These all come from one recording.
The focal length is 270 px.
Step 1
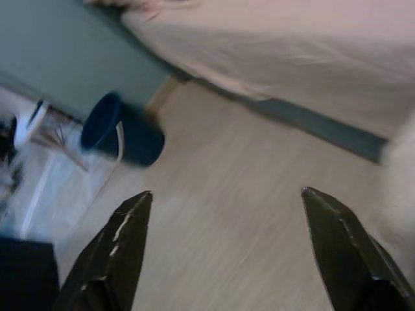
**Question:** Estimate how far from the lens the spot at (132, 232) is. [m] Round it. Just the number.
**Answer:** 0.09

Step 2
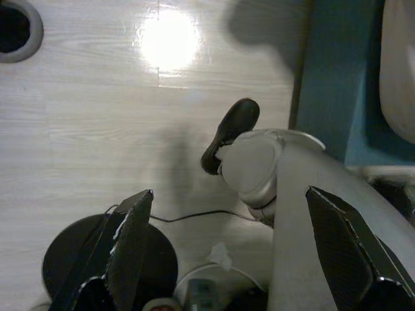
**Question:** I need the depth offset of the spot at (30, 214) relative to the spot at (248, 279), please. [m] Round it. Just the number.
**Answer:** -0.12

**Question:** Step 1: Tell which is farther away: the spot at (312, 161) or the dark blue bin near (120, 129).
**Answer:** dark blue bin near (120, 129)

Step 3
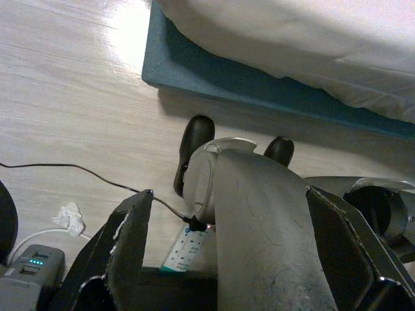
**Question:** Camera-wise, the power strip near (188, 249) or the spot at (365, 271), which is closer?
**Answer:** spot at (365, 271)

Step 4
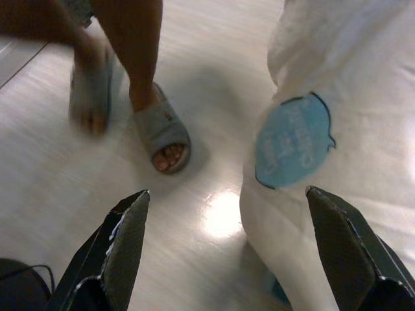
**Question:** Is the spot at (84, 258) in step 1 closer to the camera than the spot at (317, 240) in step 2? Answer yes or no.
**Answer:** yes

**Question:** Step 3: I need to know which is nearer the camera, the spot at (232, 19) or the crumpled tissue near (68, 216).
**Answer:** spot at (232, 19)

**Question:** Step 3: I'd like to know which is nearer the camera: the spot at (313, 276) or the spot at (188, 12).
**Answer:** spot at (313, 276)

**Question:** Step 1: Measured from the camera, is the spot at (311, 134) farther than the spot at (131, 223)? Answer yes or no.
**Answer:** yes

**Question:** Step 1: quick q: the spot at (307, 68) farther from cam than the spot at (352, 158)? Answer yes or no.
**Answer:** no

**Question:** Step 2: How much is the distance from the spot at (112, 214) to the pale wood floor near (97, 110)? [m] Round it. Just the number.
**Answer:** 0.53

